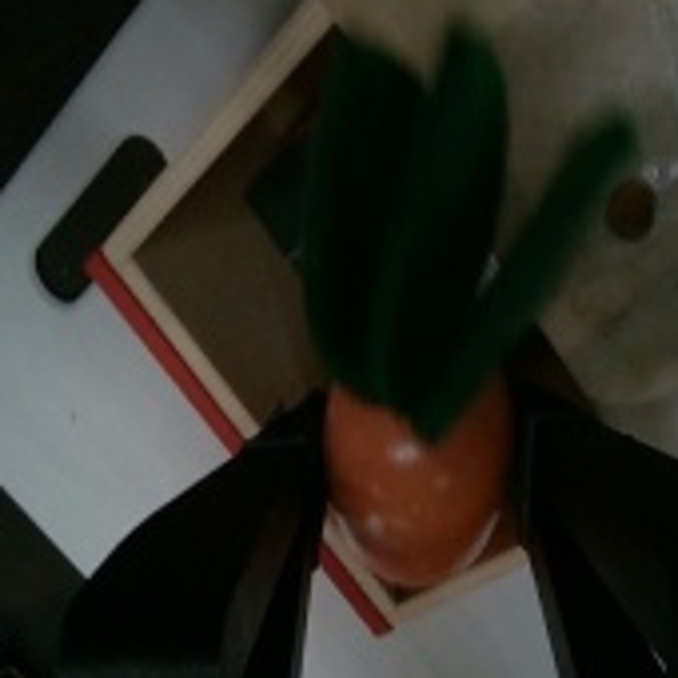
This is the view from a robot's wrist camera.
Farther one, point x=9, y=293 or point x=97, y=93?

Point x=9, y=293

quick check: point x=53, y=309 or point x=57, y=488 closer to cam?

Point x=53, y=309

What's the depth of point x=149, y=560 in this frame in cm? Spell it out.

Eight centimetres

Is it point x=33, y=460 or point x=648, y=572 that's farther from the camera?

Point x=33, y=460

